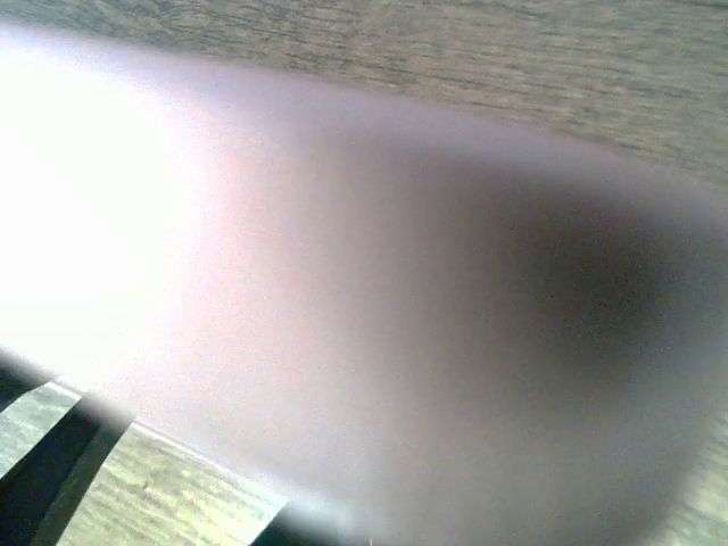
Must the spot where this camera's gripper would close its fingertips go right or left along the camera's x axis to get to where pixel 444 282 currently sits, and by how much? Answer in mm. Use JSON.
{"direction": "right", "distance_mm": 18}

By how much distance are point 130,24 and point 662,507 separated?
0.561 feet

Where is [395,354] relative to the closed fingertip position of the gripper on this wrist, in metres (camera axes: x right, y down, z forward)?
(0.007, -0.014, 0.019)

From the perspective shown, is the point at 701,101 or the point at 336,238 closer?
the point at 701,101

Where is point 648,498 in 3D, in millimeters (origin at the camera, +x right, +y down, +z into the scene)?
(63, 50, 96)

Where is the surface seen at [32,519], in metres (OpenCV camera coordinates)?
(-0.063, 0.047, 0.084)

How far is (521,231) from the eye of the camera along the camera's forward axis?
0.099 meters

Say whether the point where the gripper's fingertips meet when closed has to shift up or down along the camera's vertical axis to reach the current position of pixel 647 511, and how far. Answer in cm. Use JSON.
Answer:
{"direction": "down", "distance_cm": 1.8}

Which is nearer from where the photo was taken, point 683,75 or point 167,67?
point 683,75

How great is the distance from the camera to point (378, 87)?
0.095 meters

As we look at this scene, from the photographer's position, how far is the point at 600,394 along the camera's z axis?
0.100 meters

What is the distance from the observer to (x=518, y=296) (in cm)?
10.2

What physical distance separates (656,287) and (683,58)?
44 millimetres

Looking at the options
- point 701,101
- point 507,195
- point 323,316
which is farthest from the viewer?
point 323,316

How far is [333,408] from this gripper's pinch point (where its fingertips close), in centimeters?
2.4

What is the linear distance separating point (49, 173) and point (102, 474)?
0.356 feet

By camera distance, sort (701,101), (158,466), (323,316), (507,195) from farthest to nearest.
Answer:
(158,466) → (323,316) → (507,195) → (701,101)

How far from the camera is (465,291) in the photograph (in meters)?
0.106

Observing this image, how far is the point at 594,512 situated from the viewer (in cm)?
10.2

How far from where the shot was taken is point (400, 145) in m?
0.104

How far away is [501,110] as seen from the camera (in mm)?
87

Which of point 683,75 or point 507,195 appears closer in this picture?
point 683,75

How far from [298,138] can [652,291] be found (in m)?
0.090

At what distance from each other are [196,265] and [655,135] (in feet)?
0.375

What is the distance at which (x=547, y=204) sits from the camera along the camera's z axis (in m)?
0.096

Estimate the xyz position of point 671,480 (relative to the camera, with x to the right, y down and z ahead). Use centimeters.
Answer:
(6.6, 4.4, 9.4)
